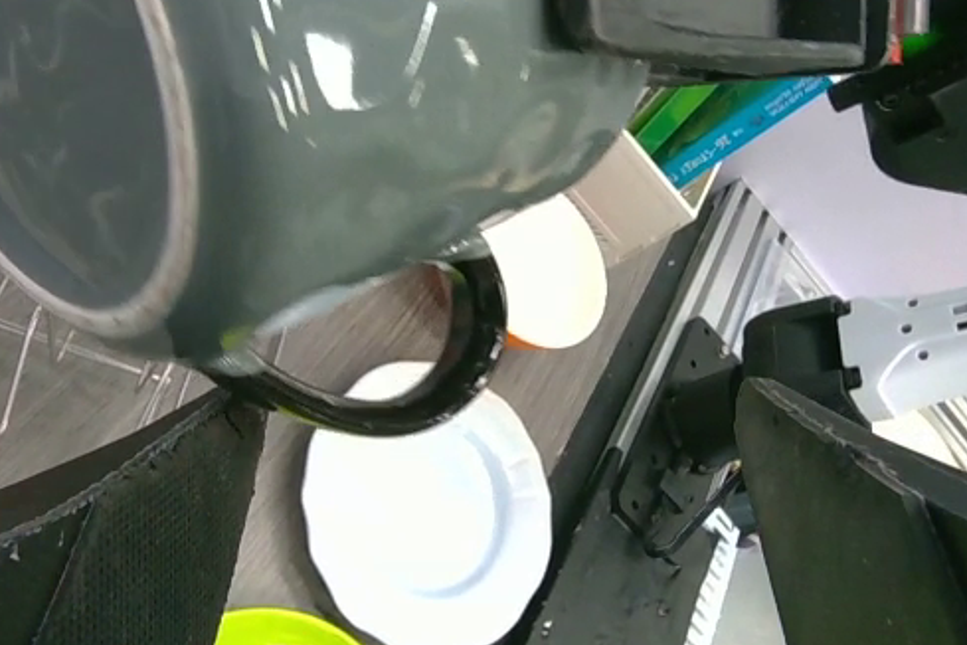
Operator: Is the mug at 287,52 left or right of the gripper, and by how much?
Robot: left: 0.8 inches
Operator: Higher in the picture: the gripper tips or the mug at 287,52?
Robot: the mug at 287,52
